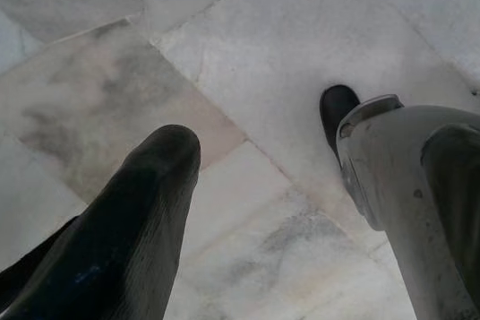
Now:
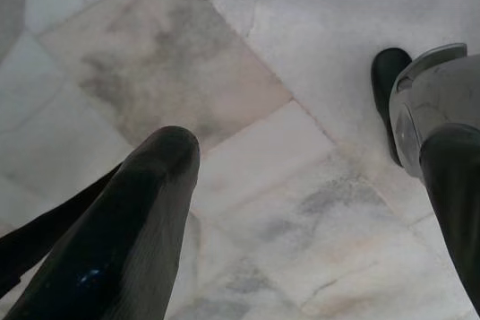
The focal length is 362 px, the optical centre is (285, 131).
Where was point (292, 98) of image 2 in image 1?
[246, 138]
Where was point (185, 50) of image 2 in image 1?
[134, 98]
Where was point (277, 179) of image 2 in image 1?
[236, 220]
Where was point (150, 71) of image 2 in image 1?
[99, 121]
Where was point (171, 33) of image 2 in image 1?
[118, 82]
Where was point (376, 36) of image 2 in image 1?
[322, 74]
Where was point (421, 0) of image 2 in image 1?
[360, 40]
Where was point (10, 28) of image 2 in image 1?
out of view
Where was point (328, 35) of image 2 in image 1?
[276, 76]
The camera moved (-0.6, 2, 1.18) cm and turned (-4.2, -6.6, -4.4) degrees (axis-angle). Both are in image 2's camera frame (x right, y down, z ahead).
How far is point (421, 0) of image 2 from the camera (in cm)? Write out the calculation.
In image 1: (360, 40)
Lens distortion: small
Without the rotation = (360, 40) rotated by (4.2, 6.6, 4.4) degrees = (415, 16)
Parallax in y = 16 - 0 = 16 px
Pixels from centre = 16 - 131 = -115 px
Depth = (focal length × move down - pixels from centre × move ahead) / parallax = (362 × 2 - (-115) × 1.18) / 16 = (724 - (-135.7)) / 16 = 859.7 / 16 = 53.7 cm
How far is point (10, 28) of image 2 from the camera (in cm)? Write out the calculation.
In image 1: out of view, so can't triangulate
Estimated depth ≈ 65.6 cm
